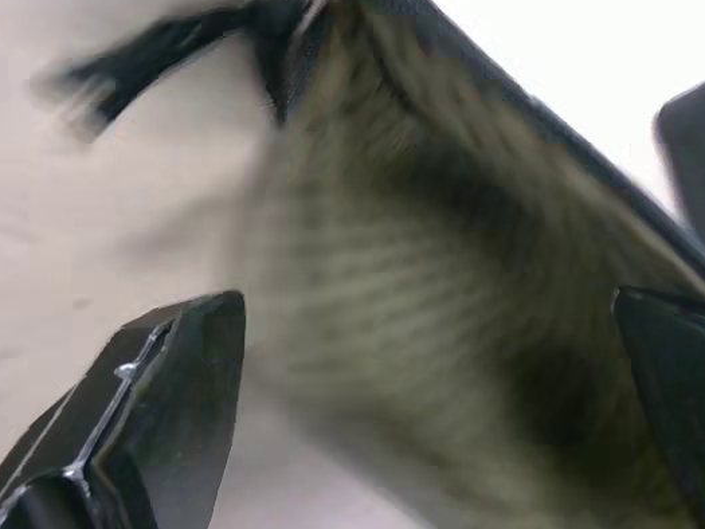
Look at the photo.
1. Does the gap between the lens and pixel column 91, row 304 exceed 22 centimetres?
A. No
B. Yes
A
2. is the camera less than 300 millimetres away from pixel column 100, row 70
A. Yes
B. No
A
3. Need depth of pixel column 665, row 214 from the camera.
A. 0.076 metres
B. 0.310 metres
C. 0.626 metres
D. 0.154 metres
A
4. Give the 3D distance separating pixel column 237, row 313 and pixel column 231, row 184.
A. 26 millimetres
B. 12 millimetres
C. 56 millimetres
C
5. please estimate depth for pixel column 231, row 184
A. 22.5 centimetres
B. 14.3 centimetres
B
